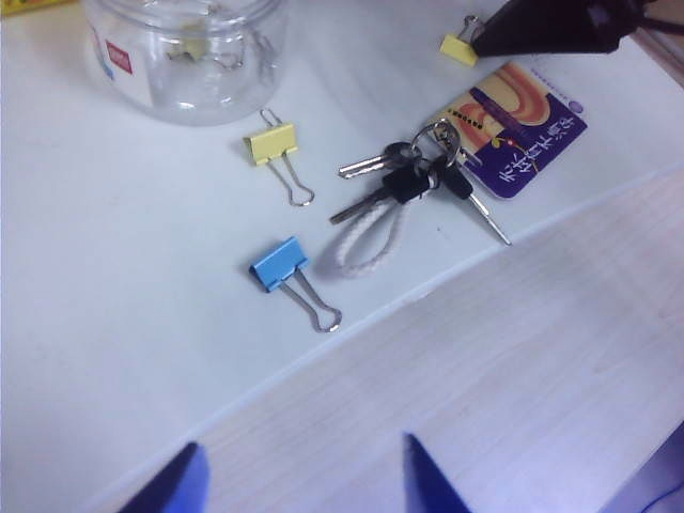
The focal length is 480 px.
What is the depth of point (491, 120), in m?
0.30
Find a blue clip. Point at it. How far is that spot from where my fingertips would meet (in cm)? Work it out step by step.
Where the fingertips would meet: pixel (303, 452), depth ≈ 9.5 cm
Blue clip: pixel (283, 262), depth ≈ 23.0 cm
Ahead = object depth − fingertip depth = 23.0 − 9.5 = 13.5 cm
Right of the fingertips ≈ -2.3 cm
Down from the fingertips ≈ -3.6 cm
Distance = √(ahead² + right² + down²) = √(13.5² + (-2.3)² + (-3.6)²) = 14.2 cm
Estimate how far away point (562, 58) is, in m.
0.35
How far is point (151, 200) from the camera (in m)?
0.24
